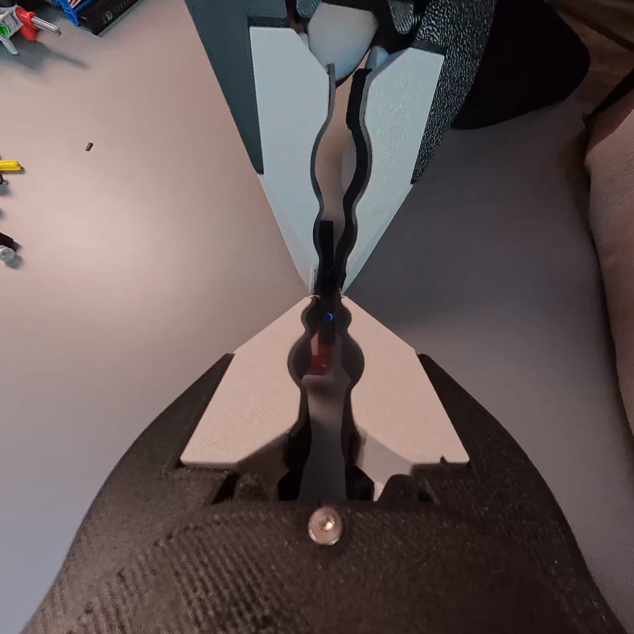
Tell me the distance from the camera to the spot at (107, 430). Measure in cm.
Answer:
13.9 centimeters
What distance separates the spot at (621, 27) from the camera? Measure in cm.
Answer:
167.0 centimeters
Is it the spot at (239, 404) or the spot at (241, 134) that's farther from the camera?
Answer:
the spot at (241, 134)
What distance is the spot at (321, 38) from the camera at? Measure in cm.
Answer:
10.6 centimeters
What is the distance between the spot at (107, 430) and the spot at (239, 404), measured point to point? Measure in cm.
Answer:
10.4 centimeters
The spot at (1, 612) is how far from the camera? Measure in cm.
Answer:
11.5 centimeters
